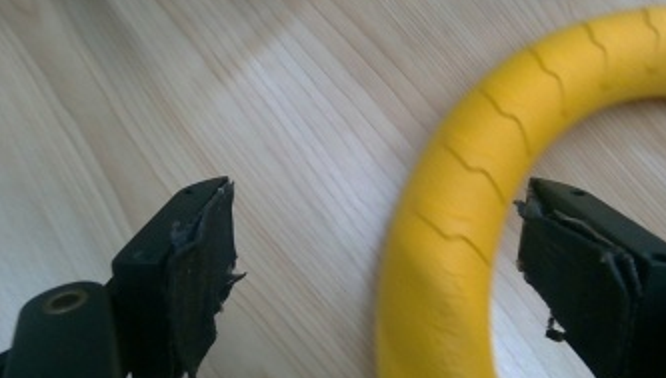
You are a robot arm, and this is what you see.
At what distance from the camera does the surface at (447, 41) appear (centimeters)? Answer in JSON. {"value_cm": 21.7}
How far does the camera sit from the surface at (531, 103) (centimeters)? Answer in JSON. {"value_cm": 16.4}
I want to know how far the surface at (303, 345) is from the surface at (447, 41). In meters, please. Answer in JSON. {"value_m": 0.159}
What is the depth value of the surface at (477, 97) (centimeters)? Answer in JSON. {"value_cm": 16.8}
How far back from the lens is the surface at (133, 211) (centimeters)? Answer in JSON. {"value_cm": 19.0}
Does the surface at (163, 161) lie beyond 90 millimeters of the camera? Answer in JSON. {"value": true}
